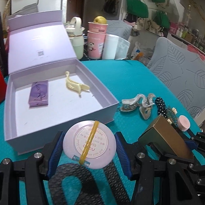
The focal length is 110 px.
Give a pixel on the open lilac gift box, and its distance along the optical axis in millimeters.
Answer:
(59, 125), 166 millimeters

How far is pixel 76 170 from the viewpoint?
166 mm

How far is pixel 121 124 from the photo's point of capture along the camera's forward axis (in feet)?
0.84

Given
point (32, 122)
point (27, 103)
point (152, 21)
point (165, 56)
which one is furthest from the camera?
point (152, 21)

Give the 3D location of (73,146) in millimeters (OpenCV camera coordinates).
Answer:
(-27, 43, 99)

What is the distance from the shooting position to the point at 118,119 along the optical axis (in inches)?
10.41

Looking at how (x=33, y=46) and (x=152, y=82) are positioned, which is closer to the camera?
(x=33, y=46)

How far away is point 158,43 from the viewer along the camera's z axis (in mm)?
507

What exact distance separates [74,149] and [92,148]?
0.02 m

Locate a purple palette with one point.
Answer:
[38, 94]

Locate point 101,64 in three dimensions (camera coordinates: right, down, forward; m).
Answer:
(-0.002, -0.155, 0.440)

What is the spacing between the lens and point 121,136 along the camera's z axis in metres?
0.11

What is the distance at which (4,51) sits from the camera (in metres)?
0.25

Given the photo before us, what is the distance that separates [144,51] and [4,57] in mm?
2203

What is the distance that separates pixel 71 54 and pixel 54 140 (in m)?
0.31

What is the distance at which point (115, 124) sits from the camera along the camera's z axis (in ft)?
0.83

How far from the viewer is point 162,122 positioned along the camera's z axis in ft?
0.47

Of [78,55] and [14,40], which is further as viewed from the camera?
[78,55]

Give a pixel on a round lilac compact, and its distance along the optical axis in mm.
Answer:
[102,151], 104 mm

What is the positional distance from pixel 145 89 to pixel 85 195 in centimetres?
36.2
